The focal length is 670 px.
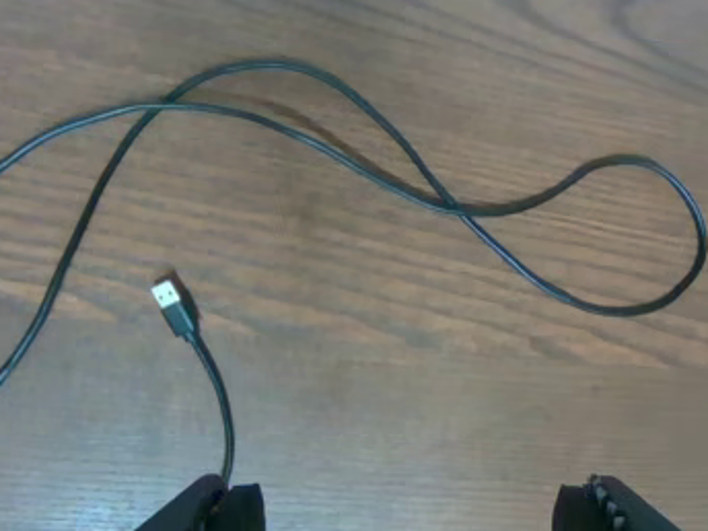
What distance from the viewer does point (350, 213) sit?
0.402m

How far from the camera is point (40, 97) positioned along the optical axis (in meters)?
0.380

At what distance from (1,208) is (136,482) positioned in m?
0.161

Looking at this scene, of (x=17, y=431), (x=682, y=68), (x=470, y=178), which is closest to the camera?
(x=17, y=431)

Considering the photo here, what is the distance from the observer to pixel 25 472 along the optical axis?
0.352m

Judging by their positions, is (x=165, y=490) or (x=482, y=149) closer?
(x=165, y=490)

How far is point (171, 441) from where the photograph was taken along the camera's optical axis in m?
0.366

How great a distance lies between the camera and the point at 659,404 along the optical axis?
42.1 cm

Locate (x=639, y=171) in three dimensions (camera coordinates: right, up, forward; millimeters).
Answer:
(195, 64, 443)

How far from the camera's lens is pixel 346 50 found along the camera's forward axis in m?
0.416

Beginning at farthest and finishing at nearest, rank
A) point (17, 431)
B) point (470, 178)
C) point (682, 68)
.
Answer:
point (682, 68)
point (470, 178)
point (17, 431)

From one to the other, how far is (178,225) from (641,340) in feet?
0.979

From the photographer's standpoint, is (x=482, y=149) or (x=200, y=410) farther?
(x=482, y=149)

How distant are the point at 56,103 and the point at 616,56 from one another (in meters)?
0.356

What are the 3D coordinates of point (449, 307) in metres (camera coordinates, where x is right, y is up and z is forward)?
(0.059, -0.026, 0.405)

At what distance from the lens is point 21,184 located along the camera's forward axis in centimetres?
37.2

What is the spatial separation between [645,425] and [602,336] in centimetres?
6.4

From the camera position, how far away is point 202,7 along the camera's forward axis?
403 millimetres

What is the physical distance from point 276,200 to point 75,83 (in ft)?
0.416

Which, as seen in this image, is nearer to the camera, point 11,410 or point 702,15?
point 11,410

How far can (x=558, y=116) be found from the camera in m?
0.438

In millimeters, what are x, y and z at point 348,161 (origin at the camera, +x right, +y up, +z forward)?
(-2, 62, 404)

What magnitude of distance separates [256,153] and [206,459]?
17.5 centimetres
